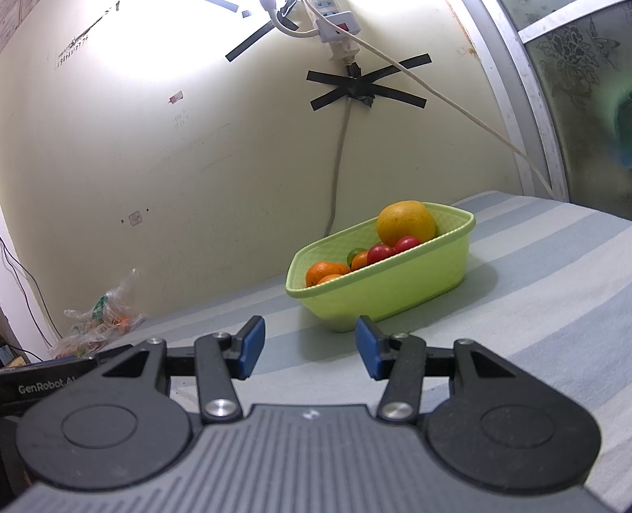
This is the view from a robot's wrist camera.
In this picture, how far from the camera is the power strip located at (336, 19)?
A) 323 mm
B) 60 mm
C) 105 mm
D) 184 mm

A

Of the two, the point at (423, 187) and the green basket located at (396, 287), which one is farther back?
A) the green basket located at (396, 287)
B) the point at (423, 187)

B

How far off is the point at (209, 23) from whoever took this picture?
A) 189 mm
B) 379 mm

B

